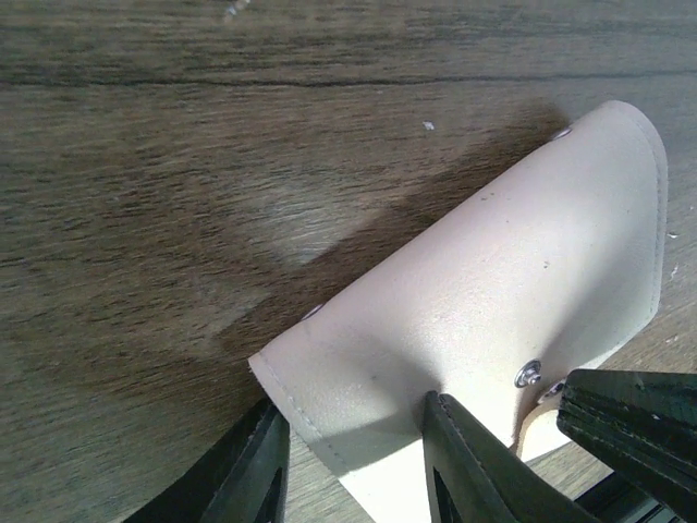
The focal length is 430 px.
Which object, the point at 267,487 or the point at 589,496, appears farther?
the point at 589,496

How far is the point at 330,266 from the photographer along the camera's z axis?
0.09 m

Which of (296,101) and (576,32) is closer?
(296,101)

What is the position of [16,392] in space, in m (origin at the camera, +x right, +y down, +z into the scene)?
(-0.056, 0.021, 0.070)

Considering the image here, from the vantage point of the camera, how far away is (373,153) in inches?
3.46

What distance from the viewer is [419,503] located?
10.9cm

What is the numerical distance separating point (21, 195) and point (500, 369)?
0.10m

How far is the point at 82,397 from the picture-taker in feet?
0.25

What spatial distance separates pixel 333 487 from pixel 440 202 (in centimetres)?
7.9

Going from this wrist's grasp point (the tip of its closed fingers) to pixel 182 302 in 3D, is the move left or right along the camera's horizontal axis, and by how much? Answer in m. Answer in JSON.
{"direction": "left", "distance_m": 0.032}

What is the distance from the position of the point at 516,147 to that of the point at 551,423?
7.4 cm

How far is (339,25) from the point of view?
0.08 meters

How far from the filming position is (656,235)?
11.8cm

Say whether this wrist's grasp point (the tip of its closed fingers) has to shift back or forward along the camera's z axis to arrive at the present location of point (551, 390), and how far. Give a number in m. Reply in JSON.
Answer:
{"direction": "forward", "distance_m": 0.020}

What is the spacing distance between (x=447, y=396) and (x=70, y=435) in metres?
0.07

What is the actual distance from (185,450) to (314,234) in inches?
2.06

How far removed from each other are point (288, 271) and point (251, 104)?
0.106 ft

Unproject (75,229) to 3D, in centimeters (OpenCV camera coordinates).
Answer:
(-4.4, -0.6, 6.7)

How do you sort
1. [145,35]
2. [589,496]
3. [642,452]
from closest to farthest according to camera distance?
[145,35] < [642,452] < [589,496]

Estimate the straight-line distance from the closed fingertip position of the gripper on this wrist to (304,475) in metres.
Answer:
0.03

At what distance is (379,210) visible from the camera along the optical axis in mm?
93

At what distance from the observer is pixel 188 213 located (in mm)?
74

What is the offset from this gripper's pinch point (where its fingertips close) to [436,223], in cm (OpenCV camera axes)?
(1.8, -4.4, 0.3)

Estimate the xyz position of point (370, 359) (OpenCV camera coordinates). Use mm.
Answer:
(4, 19, 87)

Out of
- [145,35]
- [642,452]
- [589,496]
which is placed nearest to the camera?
[145,35]

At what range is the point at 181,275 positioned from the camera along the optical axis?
3.02 inches
